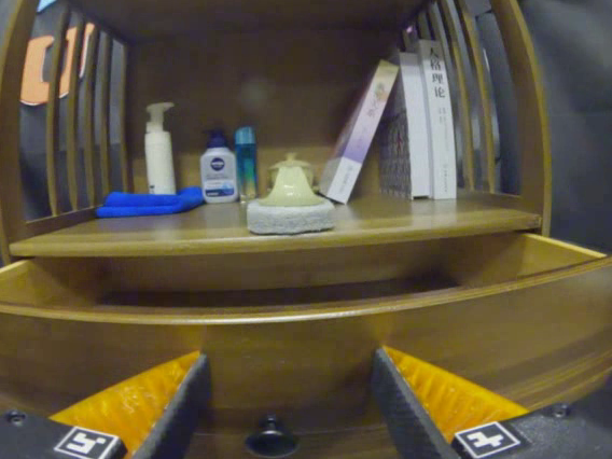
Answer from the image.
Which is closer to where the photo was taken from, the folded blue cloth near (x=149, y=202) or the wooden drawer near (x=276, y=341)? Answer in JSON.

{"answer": "wooden drawer"}

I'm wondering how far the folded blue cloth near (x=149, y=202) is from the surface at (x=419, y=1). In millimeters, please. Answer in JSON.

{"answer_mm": 572}

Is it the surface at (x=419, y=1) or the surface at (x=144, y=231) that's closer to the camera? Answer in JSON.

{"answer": "surface at (x=144, y=231)"}

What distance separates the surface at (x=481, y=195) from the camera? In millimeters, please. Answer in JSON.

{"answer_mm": 416}

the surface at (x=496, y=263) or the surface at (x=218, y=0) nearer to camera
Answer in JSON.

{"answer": "surface at (x=496, y=263)"}

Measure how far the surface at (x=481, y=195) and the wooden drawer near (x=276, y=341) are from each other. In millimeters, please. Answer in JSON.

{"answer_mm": 380}

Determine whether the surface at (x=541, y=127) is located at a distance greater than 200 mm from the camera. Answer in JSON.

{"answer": true}

